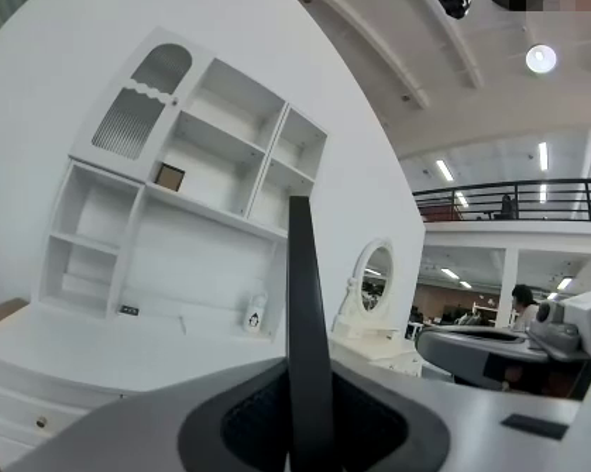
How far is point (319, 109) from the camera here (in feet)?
4.59

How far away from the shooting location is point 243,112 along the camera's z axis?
1079mm

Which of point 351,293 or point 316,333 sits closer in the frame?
point 316,333

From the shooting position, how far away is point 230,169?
3.475ft

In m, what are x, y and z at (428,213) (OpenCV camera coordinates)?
(3.192, -0.592, 4.646)

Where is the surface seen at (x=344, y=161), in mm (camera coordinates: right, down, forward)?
(365, -563, 1536)

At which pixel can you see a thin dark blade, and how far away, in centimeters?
(305, 319), 9.7 centimeters

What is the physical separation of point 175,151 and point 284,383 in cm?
110.0

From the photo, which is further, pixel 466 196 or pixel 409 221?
pixel 466 196

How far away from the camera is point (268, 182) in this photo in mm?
1183

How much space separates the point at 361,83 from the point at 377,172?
153.63 inches

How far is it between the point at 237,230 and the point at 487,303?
7.76 m

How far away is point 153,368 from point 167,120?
2.647ft

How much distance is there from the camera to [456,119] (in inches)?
157.40

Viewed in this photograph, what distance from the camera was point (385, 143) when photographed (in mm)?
1875

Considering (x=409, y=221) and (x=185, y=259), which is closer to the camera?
(x=185, y=259)

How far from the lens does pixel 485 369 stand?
3.76 inches

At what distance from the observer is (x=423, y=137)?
15.002ft
